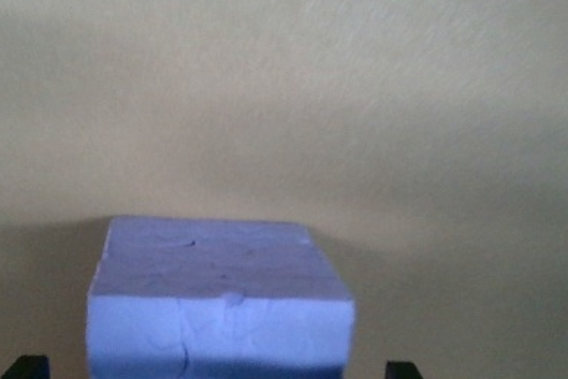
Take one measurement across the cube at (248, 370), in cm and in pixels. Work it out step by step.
Physical size ≈ 5.5 cm
Opposite edges: (89, 369), (342, 371)
Size in pixels = √((342 − 89)² + (371 − 369)²) = 253 px
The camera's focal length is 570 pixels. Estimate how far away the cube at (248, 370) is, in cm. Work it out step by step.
Depth = focal length × physical size ÷ size in pixels = 570 × 5.5 ÷ 253 = 12.4 cm
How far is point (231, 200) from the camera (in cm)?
17.6
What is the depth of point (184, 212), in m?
0.175
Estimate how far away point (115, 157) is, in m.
0.168
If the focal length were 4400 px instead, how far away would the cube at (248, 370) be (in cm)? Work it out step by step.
Depth = focal length × physical size ÷ size in pixels = 4400 × 5.5 ÷ 253 = 95.7 cm
